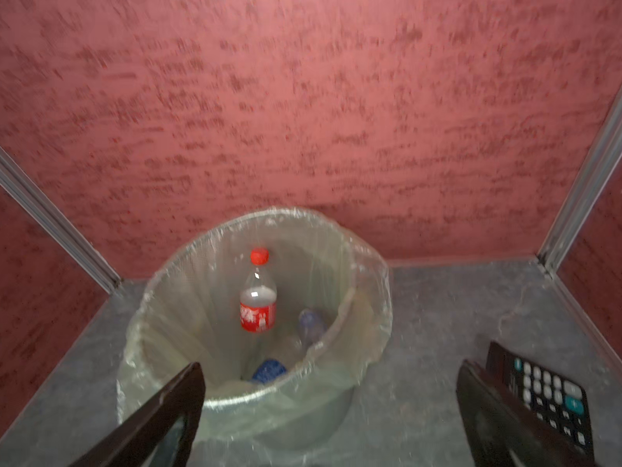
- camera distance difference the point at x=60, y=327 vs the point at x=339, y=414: 10.9 inches
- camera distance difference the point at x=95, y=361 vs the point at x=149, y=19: 8.9 inches
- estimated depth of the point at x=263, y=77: 17.1 inches
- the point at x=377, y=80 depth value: 16.4 inches
